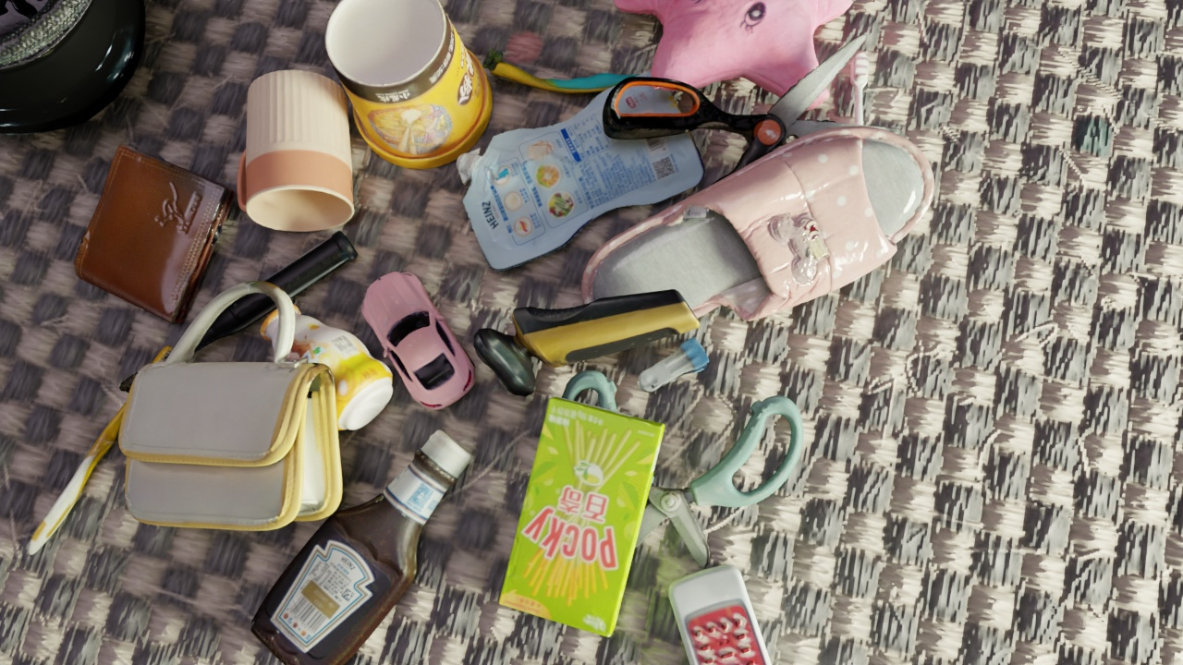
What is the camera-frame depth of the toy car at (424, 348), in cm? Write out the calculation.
Edges: (376, 279), (457, 402)
True span across the line of sight ≈ 11.6 cm
Span in the image = √((457 − 376)² + (402 − 279)²) = 147 px
Focal length ≈ 850 px
Depth = focal length × true span ÷ span in the image = 850 × 11.6 ÷ 147 = 67.1 cm
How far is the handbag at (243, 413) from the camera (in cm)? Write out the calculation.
Edges: (237, 284), (236, 531)
True span across the line of sight ≈ 18.0 cm
Span in the image = √((237 − 236)² + (531 − 284)²) = 247 px
Depth = focal length × true span ÷ span in the image = 850 × 18.0 ÷ 247 = 61.9 cm
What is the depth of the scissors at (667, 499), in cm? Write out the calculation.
Edges: (563, 398), (790, 400)
True span across the line of sight ≈ 16.8 cm
Span in the image = √((790 − 563)² + (400 − 398)²) = 227 px
Depth = focal length × true span ÷ span in the image = 850 × 16.8 ÷ 227 = 62.9 cm
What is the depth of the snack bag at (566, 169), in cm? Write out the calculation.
Edges: (474, 230), (690, 135)
True span across the line of sight ≈ 19.2 cm
Span in the image = √((690 − 474)² + (230 − 135)²) = 236 px
Depth = focal length × true span ÷ span in the image = 850 × 19.2 ÷ 236 = 69.2 cm
